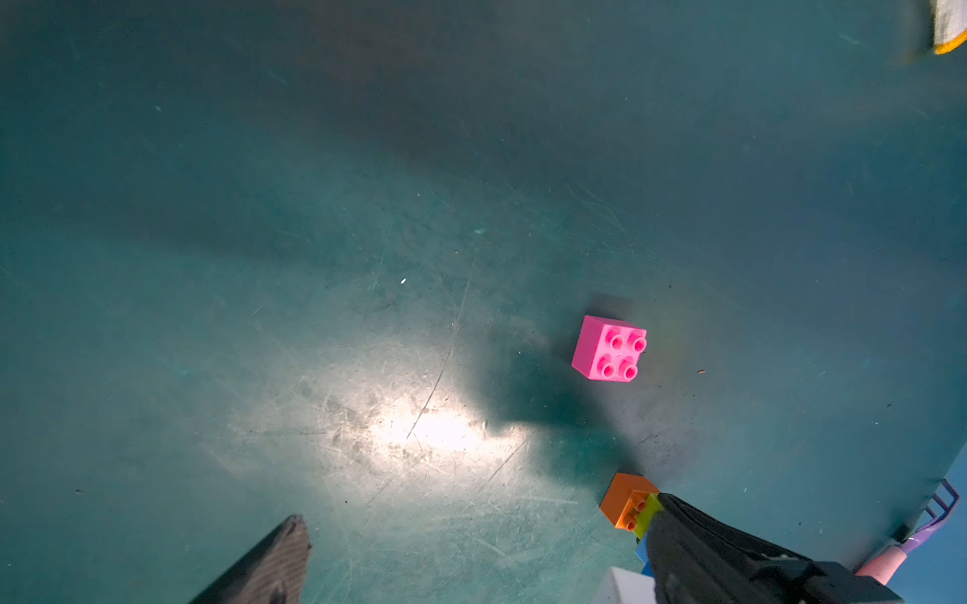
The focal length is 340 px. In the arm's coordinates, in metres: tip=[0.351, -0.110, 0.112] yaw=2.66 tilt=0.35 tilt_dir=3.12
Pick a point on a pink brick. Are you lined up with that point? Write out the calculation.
Pink brick: pixel (609, 349)
Where the gripper would land: (424, 355)
Offset right in the picture: about 0.103 m
Offset up in the picture: about -0.003 m
Picture right, in the arm's axes = (cos(yaw), sin(yaw)) = (cos(2.66), sin(2.66)) = (-0.886, 0.463)
Picture up, in the arm's axes = (-sin(yaw), cos(yaw)) = (-0.463, -0.886)
Move = offset right * picture right + offset up * picture up = 0.103 * (-0.886, 0.463) + (-0.003) * (-0.463, -0.886) = (-0.090, 0.050) m
Target = tip + move = (0.351, -0.110) + (-0.090, 0.050) = (0.261, -0.060) m
Length of the move = sqrt((-0.090)^2 + 0.050^2) = 0.103 m
Lined up (within 0.02 m)? 0.103 >= 0.02, so no
